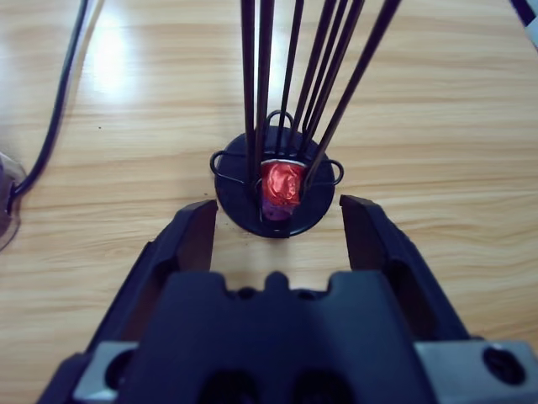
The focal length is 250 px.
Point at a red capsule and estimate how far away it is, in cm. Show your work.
Location: (282, 188)
Edge pixels: (261, 190), (300, 190)
Span in the image = 300 - 261 = 39 px
True span ~ 2.5 cm
Distance = focal length * true span / span in the image = 250 * 2.5 / 39 = 16.0 cm
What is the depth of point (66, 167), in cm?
22.2
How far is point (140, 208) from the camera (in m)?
0.218
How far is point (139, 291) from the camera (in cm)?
7.1
